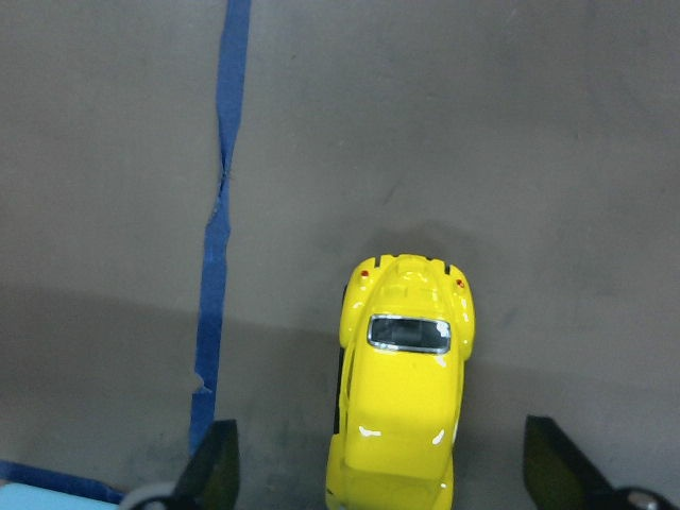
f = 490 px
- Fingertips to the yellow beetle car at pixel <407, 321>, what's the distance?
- 38 millimeters.
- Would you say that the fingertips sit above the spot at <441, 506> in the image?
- Yes.
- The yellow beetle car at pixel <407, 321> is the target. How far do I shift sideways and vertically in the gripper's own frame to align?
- 9 millimeters right and 37 millimeters up.
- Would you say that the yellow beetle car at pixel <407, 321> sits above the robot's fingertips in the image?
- Yes.
